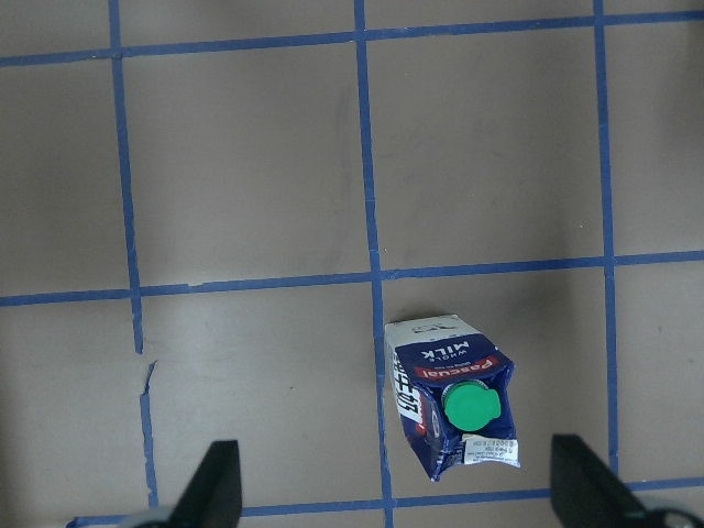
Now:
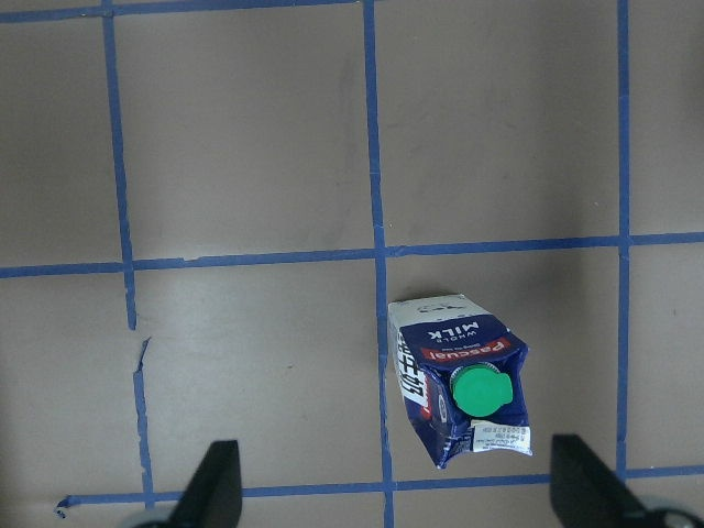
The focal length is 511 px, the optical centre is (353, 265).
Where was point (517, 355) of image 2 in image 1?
[504, 372]
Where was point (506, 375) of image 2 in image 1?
[494, 391]
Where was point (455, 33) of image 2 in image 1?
[443, 69]
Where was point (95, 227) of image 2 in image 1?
[103, 255]
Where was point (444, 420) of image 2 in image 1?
[437, 435]
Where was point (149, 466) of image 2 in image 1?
[155, 487]
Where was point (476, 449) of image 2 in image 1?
[467, 461]
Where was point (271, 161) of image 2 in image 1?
[271, 190]
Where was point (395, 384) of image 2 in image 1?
[392, 402]
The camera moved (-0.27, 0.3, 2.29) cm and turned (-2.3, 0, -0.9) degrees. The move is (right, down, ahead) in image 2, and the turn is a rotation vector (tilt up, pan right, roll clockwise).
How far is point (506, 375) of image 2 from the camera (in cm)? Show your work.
In image 1: (494, 391)
Lens distortion: small
Without the rotation = (494, 391) rotated by (2.3, 0, 0.9) degrees = (491, 372)
Shift in x = 491 - 506 = -15 px
Pixels from centre = 491 - 353 = 138 px
Depth = (focal length * move right - pixels from centre * move ahead) / shift = (511 * (-0.27) - 138 * 2.29) / (-15) = (-137.97 - 316.02) / (-15) = -453.99 / (-15) = 30.3 cm
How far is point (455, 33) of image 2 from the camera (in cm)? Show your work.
In image 1: (443, 69)
Lens distortion: small
Without the rotation = (443, 69) rotated by (2.3, 0, 0.9) degrees = (448, 47)
Shift in y = 47 - 33 = 14 px
Pixels from centre = 47 - 265 = -218 px
Depth = (focal length * move down - pixels from centre * move ahead) / shift = (511 * 0.3 - (-218) * 2.29) / 14 = (153.3 - (-499.22)) / 14 = 652.52 / 14 = 46.6 cm
